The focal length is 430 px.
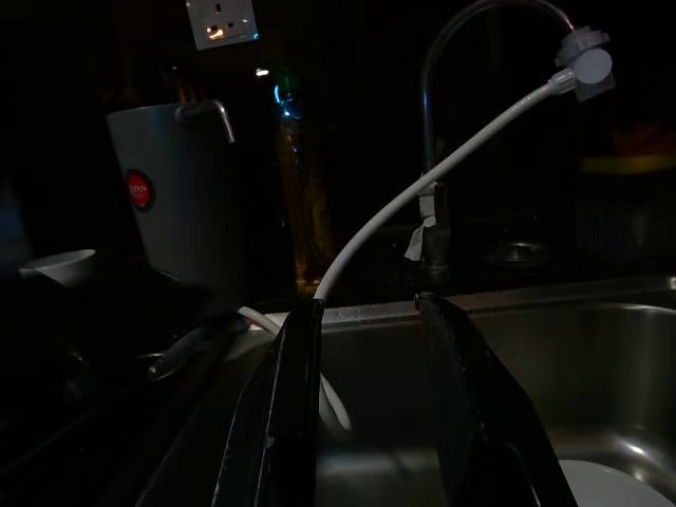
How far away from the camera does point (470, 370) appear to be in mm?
75

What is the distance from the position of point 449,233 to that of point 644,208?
226 millimetres

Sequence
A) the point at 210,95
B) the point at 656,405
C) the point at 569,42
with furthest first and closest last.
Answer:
the point at 210,95
the point at 656,405
the point at 569,42

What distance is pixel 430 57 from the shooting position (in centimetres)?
46.3

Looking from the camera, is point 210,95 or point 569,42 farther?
point 210,95

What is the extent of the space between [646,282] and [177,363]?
506 millimetres

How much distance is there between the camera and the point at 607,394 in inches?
19.04

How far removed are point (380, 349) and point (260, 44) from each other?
15.78 inches

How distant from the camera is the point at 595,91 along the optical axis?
0.384 meters

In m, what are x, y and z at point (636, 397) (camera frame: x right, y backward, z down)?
(0.323, -0.469, 0.167)

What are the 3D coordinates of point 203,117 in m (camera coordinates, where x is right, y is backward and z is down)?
(-0.142, -0.447, -0.132)

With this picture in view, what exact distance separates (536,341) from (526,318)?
0.098ft

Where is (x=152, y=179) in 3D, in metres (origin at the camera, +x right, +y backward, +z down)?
(-0.197, -0.452, -0.069)

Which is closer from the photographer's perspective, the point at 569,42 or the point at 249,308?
the point at 569,42

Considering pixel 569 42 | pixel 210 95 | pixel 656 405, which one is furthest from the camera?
pixel 210 95

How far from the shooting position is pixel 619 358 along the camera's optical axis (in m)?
0.470

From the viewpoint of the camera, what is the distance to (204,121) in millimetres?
450

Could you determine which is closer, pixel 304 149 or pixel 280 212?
pixel 304 149

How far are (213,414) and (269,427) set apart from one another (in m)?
0.386

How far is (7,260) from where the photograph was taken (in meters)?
0.514

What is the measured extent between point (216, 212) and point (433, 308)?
416 mm

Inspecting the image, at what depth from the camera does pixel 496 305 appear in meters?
0.489

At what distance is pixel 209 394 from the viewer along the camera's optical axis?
415 millimetres
